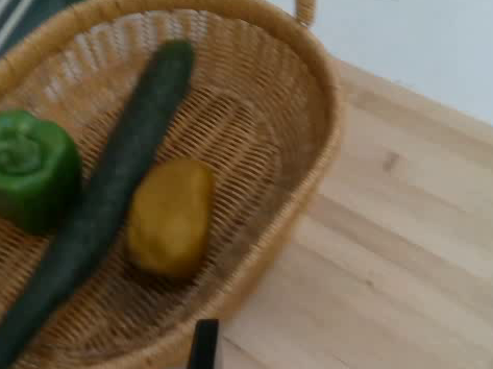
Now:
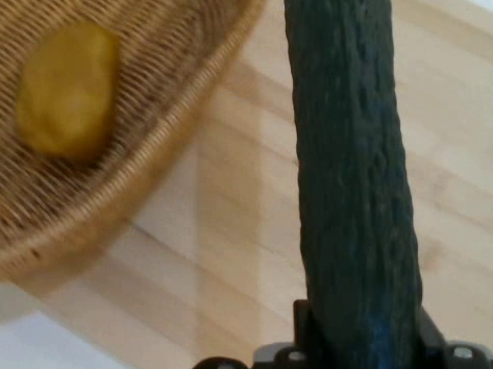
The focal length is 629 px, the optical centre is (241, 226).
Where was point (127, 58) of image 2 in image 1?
[217, 187]
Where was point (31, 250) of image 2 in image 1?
[146, 359]
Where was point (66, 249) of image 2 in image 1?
[170, 358]
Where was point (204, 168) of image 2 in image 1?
[286, 286]
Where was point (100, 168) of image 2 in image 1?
[195, 284]
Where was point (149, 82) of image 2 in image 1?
[235, 208]
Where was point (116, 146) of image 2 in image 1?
[208, 265]
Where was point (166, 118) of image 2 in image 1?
[256, 243]
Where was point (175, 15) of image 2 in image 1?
[257, 149]
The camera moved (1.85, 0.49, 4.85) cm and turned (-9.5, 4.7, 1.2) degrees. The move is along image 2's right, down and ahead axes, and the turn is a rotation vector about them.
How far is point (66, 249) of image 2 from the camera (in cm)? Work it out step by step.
Match in image 1: (170, 358)
Lens distortion: small
With the camera's turn undone = (170, 358) rotated by (9.5, -4.7, -1.2) degrees = (121, 255)
Parallax in x = 121 - 66 = 55 px
Pixels from centre = 121 - 241 = -120 px
Depth = (focal length * move right - pixels from centre * move ahead) / parallax = (629 * 1.85 - (-120) * 4.85) / 55 = (1163.65 - (-582)) / 55 = 1745.65 / 55 = 31.7 cm
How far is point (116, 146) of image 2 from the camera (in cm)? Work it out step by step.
Match in image 1: (208, 265)
Lens distortion: small
With the camera's turn undone = (208, 265) rotated by (9.5, -4.7, -1.2) degrees = (155, 162)
Parallax in x = 155 - 116 = 39 px
Pixels from centre = 155 - 241 = -86 px
Depth = (focal length * move right - pixels from centre * move ahead) / parallax = (629 * 1.85 - (-86) * 4.85) / 39 = (1163.65 - (-417.1)) / 39 = 1580.75 / 39 = 40.5 cm
